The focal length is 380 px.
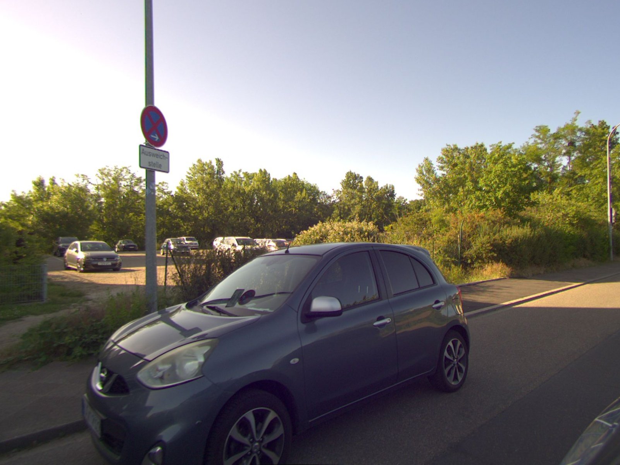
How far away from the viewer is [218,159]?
75.3 meters

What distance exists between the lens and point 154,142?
217 inches

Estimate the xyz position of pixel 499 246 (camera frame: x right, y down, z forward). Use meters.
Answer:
(7.23, 0.52, 14.96)

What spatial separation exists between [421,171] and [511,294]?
2720 cm

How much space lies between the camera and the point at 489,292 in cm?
1058

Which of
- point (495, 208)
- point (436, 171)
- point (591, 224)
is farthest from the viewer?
point (436, 171)

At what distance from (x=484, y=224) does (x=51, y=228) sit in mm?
41038

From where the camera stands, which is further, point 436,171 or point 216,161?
point 216,161

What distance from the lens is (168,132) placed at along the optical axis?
5.90m

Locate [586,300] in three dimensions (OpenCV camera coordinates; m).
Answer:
(6.65, 1.59, 9.52)

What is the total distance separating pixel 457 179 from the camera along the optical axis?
37.5 meters

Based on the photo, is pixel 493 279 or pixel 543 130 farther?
pixel 543 130

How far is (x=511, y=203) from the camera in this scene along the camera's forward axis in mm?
18854

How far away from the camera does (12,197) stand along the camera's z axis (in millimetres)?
39054

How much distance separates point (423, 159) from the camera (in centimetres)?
3695

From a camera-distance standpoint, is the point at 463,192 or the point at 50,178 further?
the point at 50,178

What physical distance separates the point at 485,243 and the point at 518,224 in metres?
2.88

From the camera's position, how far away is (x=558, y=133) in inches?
1436

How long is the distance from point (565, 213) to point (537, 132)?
70.7ft

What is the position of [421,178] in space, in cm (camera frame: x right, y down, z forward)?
(1060, -496, 3721)

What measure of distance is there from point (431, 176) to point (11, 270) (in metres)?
33.6

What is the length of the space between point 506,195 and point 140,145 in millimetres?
16609

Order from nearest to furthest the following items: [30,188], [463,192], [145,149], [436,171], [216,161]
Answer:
[145,149] < [463,192] < [436,171] < [30,188] < [216,161]
